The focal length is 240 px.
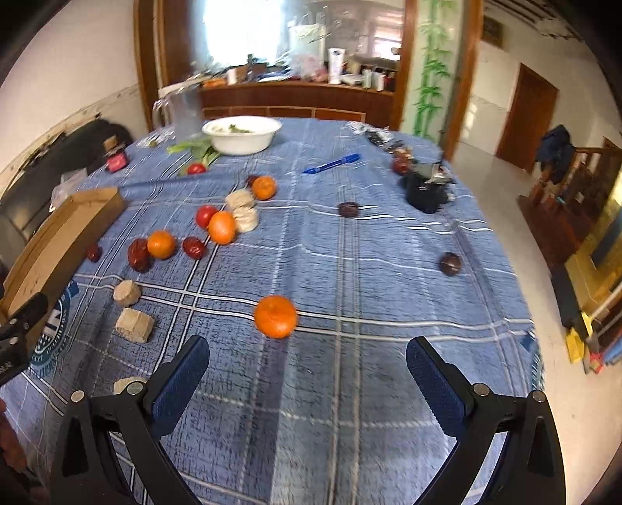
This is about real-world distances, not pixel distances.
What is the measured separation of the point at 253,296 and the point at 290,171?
0.23 meters

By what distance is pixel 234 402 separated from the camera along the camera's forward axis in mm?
147

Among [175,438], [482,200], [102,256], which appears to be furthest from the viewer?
[482,200]

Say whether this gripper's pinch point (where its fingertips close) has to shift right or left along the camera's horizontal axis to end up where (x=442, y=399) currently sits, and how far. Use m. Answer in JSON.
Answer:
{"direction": "right", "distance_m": 0.048}

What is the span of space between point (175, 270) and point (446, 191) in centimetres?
38.8

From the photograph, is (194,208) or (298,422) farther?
(194,208)

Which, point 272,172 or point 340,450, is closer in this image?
point 340,450

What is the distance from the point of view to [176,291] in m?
0.21

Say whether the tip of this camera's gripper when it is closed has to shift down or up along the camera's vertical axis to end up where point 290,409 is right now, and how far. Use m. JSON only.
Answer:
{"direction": "down", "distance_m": 0.062}

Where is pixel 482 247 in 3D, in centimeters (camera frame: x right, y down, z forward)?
(22.1, -2.6, 24.2)

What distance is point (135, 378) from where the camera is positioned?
0.15 meters

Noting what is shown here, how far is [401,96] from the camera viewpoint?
0.68 m

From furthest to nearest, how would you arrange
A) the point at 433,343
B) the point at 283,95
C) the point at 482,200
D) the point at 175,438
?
the point at 482,200
the point at 283,95
the point at 433,343
the point at 175,438

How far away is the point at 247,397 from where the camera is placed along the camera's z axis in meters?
0.15

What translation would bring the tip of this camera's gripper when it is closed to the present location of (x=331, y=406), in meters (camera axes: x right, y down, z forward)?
(0.016, 0.062, 0.020)

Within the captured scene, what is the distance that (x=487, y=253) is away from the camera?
0.771ft

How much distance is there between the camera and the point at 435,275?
0.753 ft

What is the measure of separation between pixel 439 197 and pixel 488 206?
225.3cm

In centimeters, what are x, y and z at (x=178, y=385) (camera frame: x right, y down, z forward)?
(-4.7, 4.3, 7.1)

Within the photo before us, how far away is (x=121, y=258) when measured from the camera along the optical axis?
233 millimetres

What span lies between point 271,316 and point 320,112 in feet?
3.05

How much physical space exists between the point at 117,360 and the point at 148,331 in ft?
0.16

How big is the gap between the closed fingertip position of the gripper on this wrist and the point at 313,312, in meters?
0.07

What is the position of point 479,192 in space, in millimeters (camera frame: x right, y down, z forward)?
(1803, -797, 1935)

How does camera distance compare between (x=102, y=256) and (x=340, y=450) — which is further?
(x=102, y=256)

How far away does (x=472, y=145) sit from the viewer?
3.05 metres

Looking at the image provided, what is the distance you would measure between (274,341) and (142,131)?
5.883ft
